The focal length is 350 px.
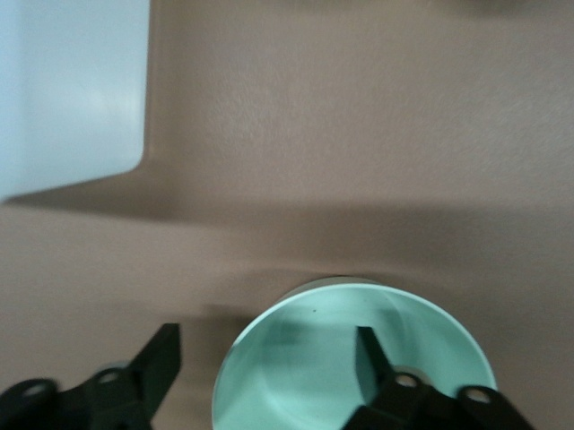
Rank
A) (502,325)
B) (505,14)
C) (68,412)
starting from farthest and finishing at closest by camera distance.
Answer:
(502,325), (505,14), (68,412)

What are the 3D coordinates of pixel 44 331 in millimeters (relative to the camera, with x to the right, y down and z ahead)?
(-136, 63, 191)

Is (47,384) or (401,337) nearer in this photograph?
(47,384)

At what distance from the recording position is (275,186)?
176 mm

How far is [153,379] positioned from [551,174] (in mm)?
202

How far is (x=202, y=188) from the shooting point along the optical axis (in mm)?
177

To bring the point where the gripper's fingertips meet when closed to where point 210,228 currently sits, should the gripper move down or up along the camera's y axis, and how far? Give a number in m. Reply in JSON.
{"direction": "up", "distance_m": 0.057}

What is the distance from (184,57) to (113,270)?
0.379 feet

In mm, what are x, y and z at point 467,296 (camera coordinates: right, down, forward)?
(94, 41, 182)

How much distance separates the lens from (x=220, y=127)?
0.565ft

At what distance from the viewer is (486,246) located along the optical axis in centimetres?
17.8

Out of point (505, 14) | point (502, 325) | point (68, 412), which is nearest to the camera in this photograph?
point (68, 412)

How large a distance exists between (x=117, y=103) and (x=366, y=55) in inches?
4.90

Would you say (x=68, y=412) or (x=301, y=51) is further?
(x=301, y=51)

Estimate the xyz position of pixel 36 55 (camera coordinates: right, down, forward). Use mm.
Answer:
(-124, -80, 169)

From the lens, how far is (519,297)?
18.1cm

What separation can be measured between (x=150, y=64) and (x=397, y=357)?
197mm

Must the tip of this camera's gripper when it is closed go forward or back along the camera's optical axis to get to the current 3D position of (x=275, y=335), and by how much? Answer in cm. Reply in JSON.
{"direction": "forward", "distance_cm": 2.2}

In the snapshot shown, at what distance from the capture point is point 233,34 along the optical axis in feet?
0.543

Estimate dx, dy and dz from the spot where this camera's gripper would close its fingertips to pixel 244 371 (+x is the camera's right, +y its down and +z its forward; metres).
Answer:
(-0.013, 0.016, 0.013)

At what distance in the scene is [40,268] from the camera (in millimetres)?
185

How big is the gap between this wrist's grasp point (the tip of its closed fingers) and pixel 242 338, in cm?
1.5

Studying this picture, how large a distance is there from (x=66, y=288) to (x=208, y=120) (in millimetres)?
119

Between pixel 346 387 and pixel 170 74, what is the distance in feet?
0.614

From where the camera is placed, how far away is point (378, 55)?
0.166m

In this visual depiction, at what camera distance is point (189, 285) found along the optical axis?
18.5cm

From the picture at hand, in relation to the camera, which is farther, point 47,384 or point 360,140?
point 360,140
